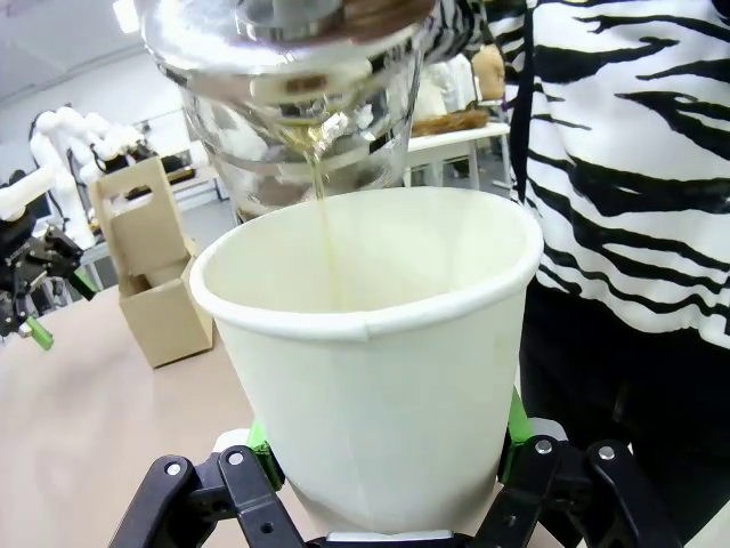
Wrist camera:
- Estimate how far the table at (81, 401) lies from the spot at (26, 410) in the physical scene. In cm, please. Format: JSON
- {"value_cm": 10.6}
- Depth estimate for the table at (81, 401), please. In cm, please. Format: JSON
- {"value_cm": 40.0}
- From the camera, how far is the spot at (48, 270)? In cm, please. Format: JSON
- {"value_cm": 38.2}
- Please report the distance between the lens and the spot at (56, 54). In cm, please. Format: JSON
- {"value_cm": 325.3}
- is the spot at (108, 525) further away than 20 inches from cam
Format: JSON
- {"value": false}
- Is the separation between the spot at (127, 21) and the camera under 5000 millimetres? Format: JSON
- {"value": true}
